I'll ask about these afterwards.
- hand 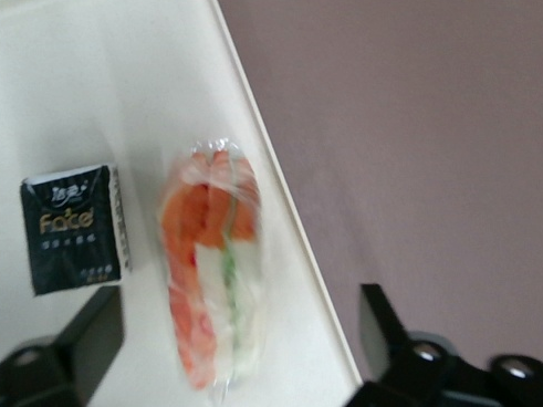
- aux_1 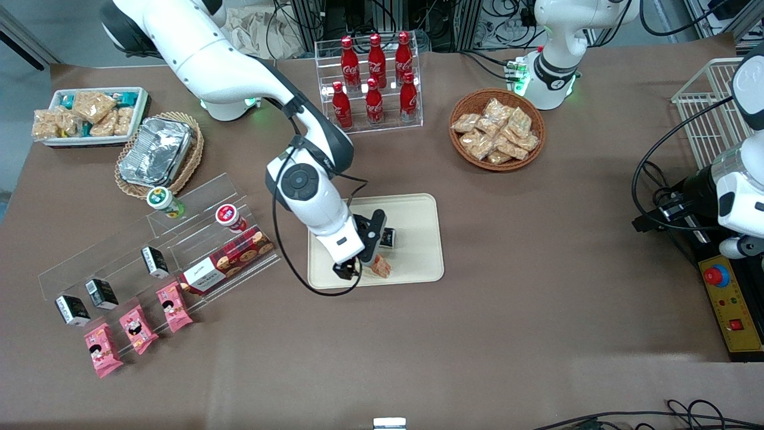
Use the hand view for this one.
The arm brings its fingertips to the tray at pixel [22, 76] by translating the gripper 16.7 centimetres to the left, 8.2 centimetres up and 15.6 centimetres forward.
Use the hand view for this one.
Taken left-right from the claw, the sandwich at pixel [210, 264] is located 1.9 centimetres to the left.
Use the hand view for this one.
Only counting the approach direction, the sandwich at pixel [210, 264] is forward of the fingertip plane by 4.5 centimetres.
